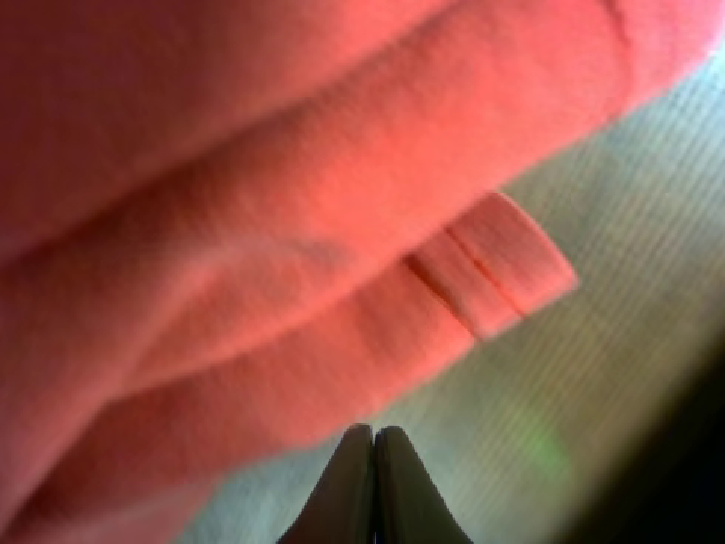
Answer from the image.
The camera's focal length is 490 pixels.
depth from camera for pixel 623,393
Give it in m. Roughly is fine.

0.11

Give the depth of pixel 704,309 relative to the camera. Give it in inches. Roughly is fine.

4

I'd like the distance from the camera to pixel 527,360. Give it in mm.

104

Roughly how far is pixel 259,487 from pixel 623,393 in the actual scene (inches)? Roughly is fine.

3

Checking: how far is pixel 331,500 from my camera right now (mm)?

64

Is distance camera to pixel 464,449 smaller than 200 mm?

Yes

